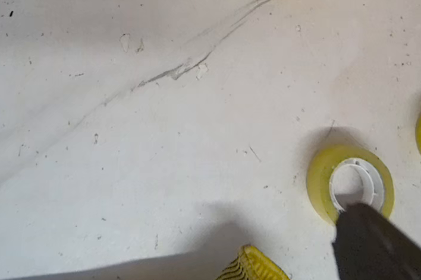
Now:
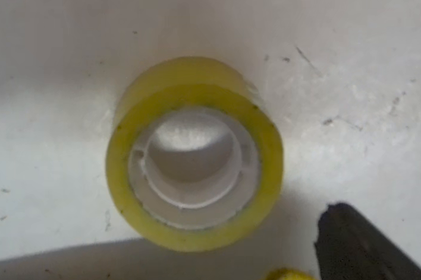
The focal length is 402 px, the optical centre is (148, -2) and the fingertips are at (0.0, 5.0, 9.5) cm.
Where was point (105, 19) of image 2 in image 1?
[166, 126]
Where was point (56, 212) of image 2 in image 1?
[129, 234]
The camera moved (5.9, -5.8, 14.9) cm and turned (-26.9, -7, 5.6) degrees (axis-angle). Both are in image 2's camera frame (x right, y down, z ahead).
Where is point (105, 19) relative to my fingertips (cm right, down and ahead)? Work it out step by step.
In image 1: (166, 126)
Lens distortion: small
With the camera's turn undone = (166, 126) rotated by (26.9, 7, -5.6) degrees = (218, -72)
Parallax in x = 218 - 105 = 113 px
Pixels from centre = 218 - 148 = 70 px
Depth = (focal length × move right - pixels from centre × move ahead) / parallax = (402 × 5.9 - 70 × 14.9) / 113 = (2371.8 - 1043) / 113 = 1328.8 / 113 = 11.8 cm
Right of the camera = (x - centre x) × depth / focal length = (105 - 148) × 11.8 / 402 = -1.3 cm
Down from the camera = (y - centre y) × depth / focal length = (19 - (-2)) × 11.8 / 402 = 0.6 cm
Offset = (right, down, depth) - fingertips = (-1.3, 0.6, 11.8) - (0.0, 5.0, 9.5) = (-1.3, -4.4, 2.3) cm
Is that point where the fingertips would close? no
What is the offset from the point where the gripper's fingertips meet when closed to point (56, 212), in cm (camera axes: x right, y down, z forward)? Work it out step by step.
In image 1: (129, 234)
Lens distortion: small
With the camera's turn undone = (129, 234) rotated by (26.9, 7, -5.6) degrees = (190, 22)
Parallax in y = 22 - 212 = -190 px
Pixels from centre = 22 - (-2) = 24 px
Depth = (focal length × move down - pixels from centre × move ahead) / parallax = (402 × (-5.8) - 24 × 14.9) / (-190) = (-2331.6 - 357.6) / (-190) = -2689.2 / (-190) = 14.2 cm
Right of the camera ≈ -3.3 cm
Down from the camera ≈ 7.1 cm
Offset = (right, down, depth) - fingertips = (-3.3, 7.1, 14.2) - (0.0, 5.0, 9.5) = (-3.3, 2.1, 4.7) cm
Is that point where the fingertips would close? no
